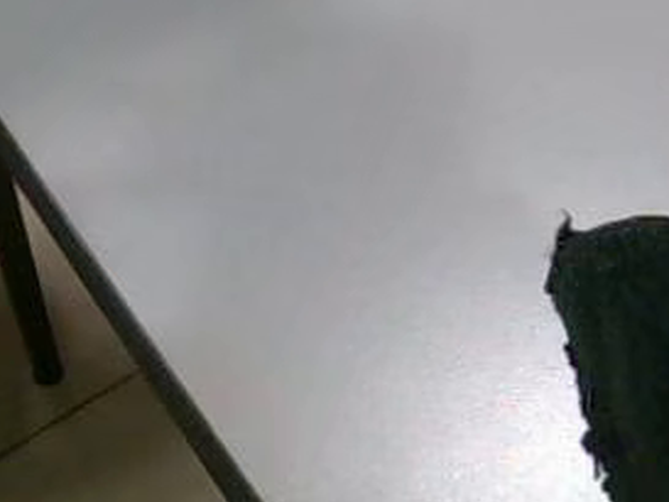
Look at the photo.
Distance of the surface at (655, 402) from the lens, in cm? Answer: About 8.7 centimeters.
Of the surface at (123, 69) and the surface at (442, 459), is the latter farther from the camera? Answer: No.
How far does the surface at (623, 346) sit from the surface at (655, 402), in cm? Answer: About 0.6 centimeters.
